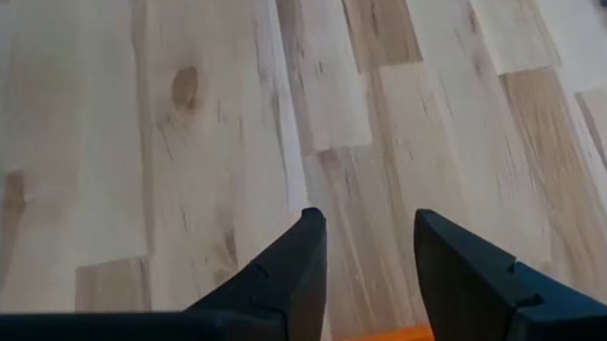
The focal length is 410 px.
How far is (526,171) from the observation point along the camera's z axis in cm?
23.1

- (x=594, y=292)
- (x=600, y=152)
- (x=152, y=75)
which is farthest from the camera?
(x=152, y=75)

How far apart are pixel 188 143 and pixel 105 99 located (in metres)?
0.064

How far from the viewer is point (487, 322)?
0.064 m

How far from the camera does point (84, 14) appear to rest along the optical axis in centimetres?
28.9

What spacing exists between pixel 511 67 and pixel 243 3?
18.4 cm

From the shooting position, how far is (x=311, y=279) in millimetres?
73

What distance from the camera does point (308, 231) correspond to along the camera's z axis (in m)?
0.089

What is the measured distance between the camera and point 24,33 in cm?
28.7

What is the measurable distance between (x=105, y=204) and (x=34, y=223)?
0.041 metres

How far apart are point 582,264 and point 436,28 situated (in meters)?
0.168

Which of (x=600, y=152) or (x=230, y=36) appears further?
(x=230, y=36)

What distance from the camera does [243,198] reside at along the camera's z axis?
0.791 ft

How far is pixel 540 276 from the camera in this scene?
6.6 cm

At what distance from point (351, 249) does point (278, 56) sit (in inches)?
5.17

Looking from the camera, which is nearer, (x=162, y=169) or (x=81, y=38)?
(x=162, y=169)

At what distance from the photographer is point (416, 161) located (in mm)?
239

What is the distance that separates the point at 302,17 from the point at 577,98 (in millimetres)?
185

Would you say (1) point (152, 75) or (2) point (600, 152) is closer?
(2) point (600, 152)

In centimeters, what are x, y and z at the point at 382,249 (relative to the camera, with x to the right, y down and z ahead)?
(4.4, 4.3, 22.6)

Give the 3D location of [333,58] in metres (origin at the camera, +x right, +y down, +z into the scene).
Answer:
(0.020, -0.073, 0.263)

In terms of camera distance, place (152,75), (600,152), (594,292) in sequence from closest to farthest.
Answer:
(594,292)
(600,152)
(152,75)

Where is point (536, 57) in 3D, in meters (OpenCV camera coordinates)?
(0.152, -0.073, 0.252)
